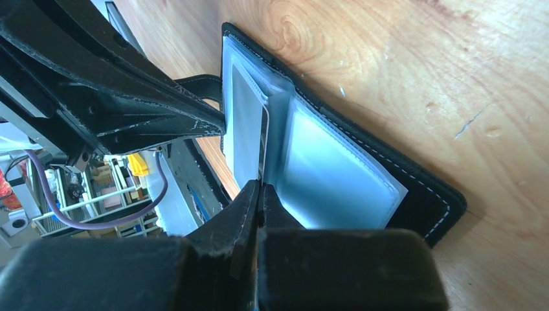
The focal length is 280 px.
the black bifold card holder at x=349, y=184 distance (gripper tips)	0.06 m.
